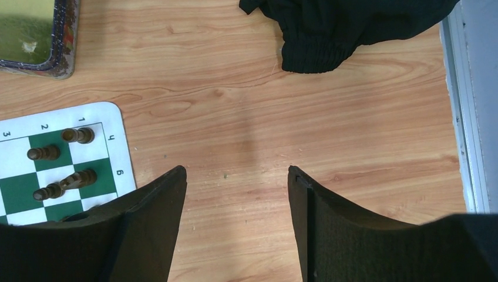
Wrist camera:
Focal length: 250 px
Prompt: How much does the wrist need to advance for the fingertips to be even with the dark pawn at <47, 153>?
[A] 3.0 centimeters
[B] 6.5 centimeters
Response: B

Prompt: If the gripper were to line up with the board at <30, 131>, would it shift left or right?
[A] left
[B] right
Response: A

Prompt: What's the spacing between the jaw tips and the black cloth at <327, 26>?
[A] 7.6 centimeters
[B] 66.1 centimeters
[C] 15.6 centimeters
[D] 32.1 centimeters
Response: C

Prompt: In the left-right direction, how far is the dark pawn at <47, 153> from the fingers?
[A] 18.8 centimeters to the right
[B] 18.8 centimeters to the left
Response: B

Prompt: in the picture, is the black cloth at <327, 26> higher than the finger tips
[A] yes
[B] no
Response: A

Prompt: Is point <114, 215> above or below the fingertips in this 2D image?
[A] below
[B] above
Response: A

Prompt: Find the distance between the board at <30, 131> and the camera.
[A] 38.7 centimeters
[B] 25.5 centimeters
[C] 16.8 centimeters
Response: B

